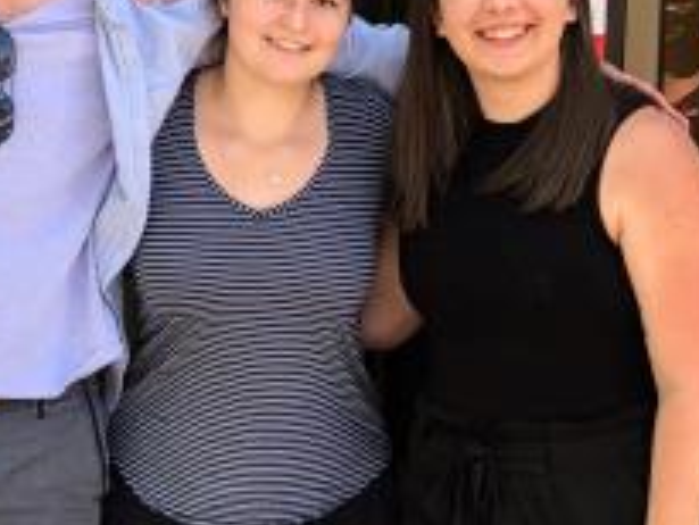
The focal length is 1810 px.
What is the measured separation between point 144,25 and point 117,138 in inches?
6.8

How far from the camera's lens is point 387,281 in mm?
2478

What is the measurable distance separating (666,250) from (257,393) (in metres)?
0.55

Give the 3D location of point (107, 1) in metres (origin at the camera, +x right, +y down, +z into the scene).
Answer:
(-0.32, -0.34, 2.35)

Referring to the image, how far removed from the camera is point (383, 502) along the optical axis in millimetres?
2500

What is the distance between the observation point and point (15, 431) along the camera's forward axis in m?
2.40

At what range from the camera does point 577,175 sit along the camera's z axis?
2.27 meters

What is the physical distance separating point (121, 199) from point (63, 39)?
0.75ft

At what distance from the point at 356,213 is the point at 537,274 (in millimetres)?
271

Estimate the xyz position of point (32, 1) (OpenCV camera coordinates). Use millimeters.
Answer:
(-424, -349, 2390)

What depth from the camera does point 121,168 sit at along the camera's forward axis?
2325 millimetres

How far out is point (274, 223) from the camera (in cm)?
237

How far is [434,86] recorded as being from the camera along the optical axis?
2388 millimetres

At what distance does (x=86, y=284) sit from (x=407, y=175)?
0.45 m

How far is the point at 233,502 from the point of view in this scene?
7.80ft

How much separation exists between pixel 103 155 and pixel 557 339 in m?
0.63

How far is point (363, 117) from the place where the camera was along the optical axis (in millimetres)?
2469

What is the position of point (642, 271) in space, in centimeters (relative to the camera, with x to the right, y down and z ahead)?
(35, 1, 226)
